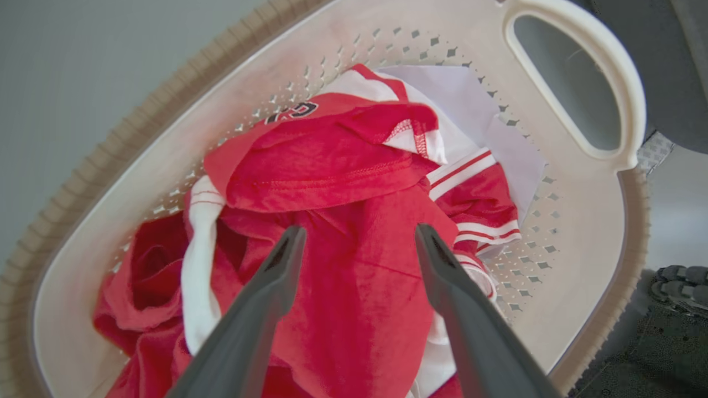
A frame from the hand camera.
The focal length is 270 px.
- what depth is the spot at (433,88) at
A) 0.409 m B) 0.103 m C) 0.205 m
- C) 0.205 m
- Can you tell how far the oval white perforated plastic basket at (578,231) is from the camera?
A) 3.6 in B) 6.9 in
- B) 6.9 in
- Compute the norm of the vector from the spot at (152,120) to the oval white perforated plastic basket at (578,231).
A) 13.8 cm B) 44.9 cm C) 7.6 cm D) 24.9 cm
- D) 24.9 cm
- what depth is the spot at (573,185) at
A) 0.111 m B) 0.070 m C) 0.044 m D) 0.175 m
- D) 0.175 m
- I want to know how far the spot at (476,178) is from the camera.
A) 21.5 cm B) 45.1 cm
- A) 21.5 cm
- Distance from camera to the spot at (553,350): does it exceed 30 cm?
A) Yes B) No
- B) No
